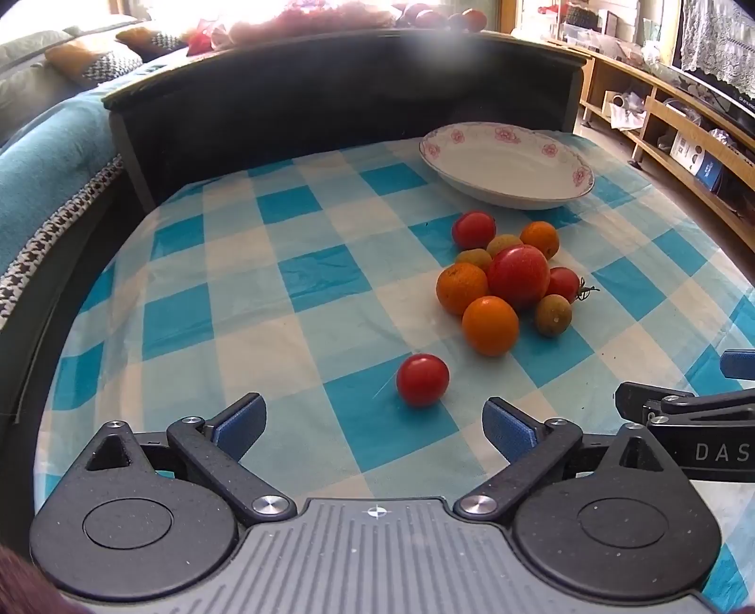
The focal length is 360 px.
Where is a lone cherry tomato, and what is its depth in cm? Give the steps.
Pixel: (423, 380)
Opposite edges: (402, 399), (441, 360)
Apparent size = √((441 − 402)² + (399 − 360)²) = 55 px
Real size ≈ 2.8 cm
Depth = focal length × real size ÷ apparent size = 360 × 2.8 ÷ 55 = 18.3 cm
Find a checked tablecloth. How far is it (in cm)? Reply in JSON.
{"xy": [302, 284], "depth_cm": 23.7}
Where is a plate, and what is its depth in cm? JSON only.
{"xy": [507, 163], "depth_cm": 33.8}
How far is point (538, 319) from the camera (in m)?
0.202
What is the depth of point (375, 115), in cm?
36.4
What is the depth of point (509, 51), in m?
0.320
